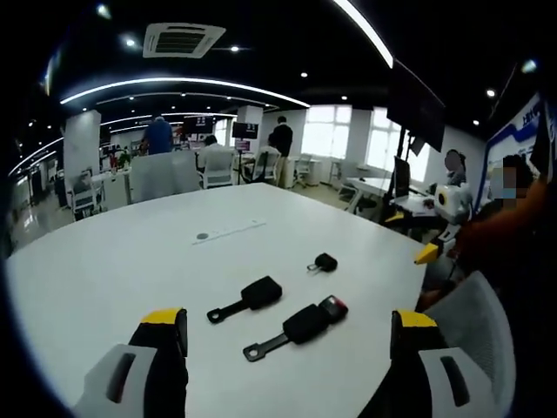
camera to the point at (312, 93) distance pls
13.1 feet
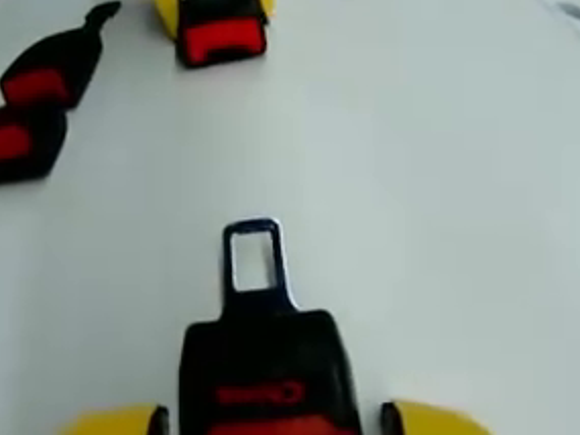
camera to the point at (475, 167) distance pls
0.6 feet
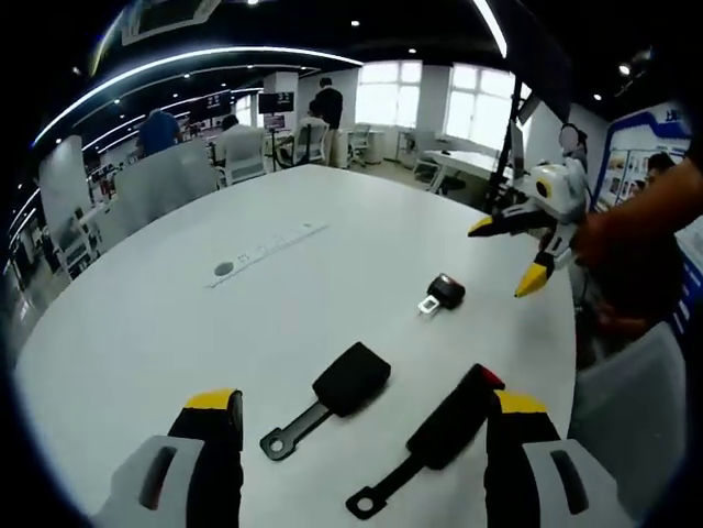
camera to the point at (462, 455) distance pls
0.6 feet
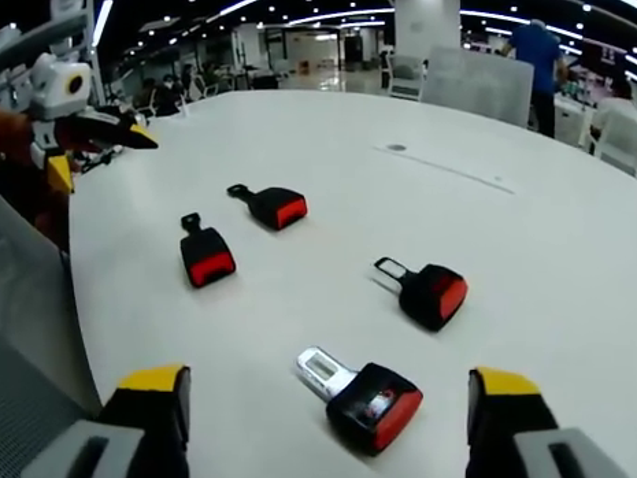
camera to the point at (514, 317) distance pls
0.7 feet
